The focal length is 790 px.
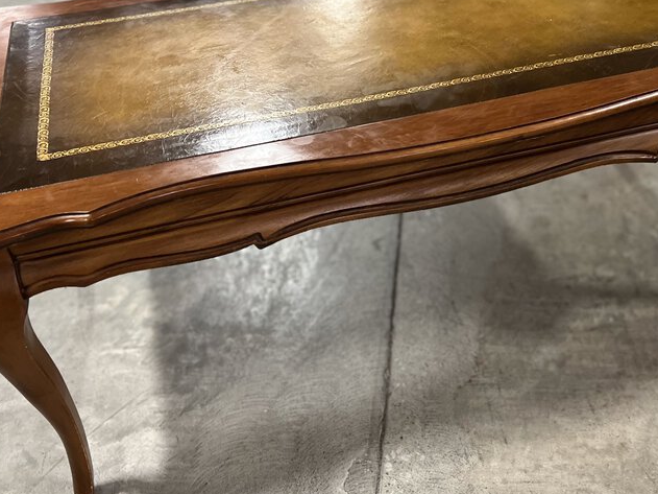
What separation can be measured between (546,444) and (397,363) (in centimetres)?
38

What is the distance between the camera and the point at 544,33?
1.58m

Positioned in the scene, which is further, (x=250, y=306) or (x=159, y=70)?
(x=250, y=306)

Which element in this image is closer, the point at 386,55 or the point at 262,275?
the point at 386,55

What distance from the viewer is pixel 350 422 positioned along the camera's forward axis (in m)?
1.69

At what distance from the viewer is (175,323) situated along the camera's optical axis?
1.97 m

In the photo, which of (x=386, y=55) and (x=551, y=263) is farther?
(x=551, y=263)

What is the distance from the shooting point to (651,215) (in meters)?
2.15

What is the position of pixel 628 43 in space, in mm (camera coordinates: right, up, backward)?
(602, 409, -1520)

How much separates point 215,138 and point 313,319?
27.7 inches

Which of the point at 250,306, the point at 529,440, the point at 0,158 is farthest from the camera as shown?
the point at 250,306

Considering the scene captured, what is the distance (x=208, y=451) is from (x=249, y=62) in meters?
0.80

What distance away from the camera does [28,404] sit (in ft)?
5.92

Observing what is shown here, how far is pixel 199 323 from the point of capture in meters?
1.96

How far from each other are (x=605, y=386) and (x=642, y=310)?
0.90ft

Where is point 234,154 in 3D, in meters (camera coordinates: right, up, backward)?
(-0.16, 0.15, -1.31)

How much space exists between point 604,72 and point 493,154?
29cm

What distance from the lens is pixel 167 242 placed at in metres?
1.34

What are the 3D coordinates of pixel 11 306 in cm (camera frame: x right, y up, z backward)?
(-49, -9, -127)

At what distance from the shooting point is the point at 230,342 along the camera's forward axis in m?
1.91

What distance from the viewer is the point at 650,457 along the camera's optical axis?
1555 mm

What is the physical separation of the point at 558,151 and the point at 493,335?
0.57 meters

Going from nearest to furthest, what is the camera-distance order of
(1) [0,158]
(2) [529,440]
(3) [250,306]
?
(1) [0,158] → (2) [529,440] → (3) [250,306]
